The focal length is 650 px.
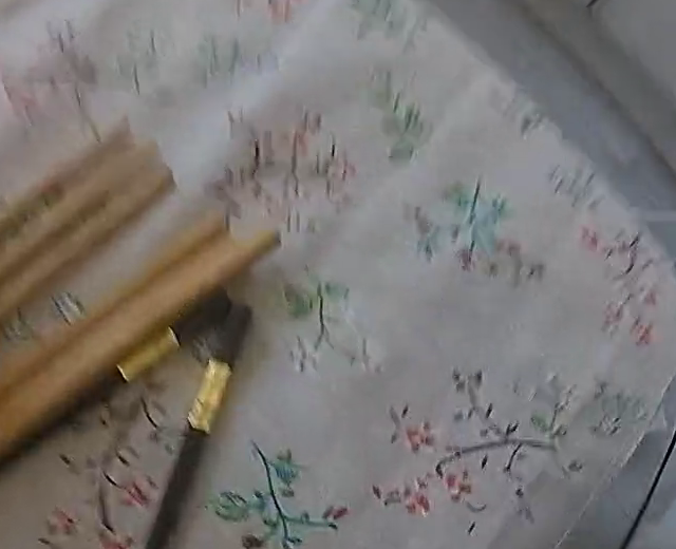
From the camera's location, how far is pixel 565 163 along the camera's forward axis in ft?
0.905

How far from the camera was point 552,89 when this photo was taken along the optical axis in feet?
2.313

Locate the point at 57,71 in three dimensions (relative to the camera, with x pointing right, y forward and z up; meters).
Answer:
(-0.100, 0.219, 0.079)

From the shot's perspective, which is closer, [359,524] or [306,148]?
[359,524]

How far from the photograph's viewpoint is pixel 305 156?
9.28 inches

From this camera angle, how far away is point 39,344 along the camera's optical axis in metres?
0.179

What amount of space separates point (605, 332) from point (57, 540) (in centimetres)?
21.2

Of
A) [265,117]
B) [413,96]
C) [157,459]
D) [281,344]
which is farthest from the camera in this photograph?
[413,96]

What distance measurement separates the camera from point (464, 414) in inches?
8.36

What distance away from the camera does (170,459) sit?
17.9cm

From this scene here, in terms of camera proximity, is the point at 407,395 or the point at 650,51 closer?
the point at 407,395

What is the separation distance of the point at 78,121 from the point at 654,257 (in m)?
0.244

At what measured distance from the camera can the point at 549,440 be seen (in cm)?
21.8

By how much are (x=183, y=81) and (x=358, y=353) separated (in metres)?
0.119

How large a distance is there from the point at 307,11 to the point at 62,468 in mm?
206

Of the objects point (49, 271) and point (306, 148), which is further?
point (306, 148)

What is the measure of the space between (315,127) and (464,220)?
0.065 m

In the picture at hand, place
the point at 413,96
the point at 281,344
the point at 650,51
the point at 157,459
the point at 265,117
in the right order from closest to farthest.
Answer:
the point at 157,459 → the point at 281,344 → the point at 265,117 → the point at 413,96 → the point at 650,51

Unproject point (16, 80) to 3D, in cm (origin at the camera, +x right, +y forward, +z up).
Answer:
(-11.4, 21.2, 7.6)

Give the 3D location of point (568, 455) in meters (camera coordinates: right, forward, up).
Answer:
(0.085, 0.219, -0.062)

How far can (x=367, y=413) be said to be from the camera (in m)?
0.203

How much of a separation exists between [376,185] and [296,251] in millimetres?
44

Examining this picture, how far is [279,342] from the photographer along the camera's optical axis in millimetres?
204
